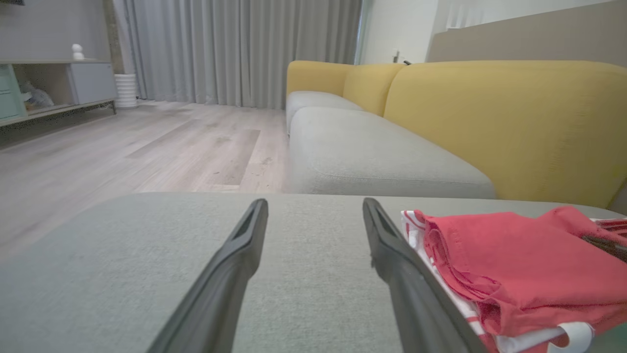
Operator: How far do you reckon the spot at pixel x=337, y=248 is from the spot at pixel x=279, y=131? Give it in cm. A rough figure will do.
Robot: 214 cm
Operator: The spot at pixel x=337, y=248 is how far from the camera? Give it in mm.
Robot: 268 mm
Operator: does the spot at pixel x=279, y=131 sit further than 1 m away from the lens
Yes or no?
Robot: yes
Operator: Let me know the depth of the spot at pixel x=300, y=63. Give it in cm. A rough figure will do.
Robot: 273 cm
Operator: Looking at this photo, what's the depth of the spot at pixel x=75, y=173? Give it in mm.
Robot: 1153 mm
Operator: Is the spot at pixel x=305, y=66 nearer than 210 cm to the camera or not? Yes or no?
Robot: no
